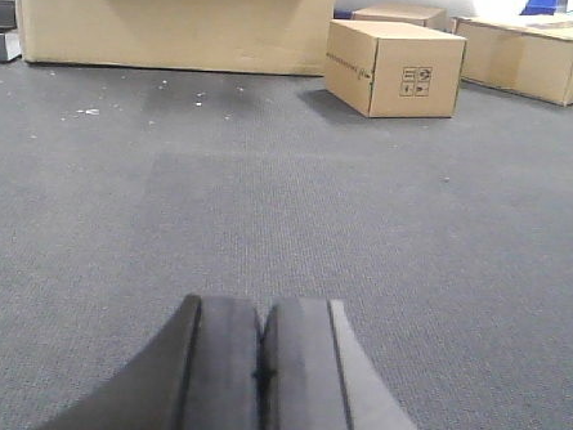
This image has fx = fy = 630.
[request] Which one is more in the foreground, the surface at (157, 50) or the surface at (511, 372)?
1. the surface at (511, 372)
2. the surface at (157, 50)
[reply] 1.
[request] Give an estimate of the distance between the surface at (53, 346) and the surface at (511, 372).
1. 504 millimetres
2. 50 millimetres
3. 234 millimetres
4. 108 millimetres
[reply] 3.
[request] From this vantage point, how far off is the surface at (560, 75)?
1. 885 millimetres
2. 1407 millimetres
3. 557 millimetres
4. 2237 millimetres
[reply] 1.
[request] How far is the surface at (85, 249) from where the picture was taken?
1. 765 millimetres
2. 415 millimetres
[reply] 2.
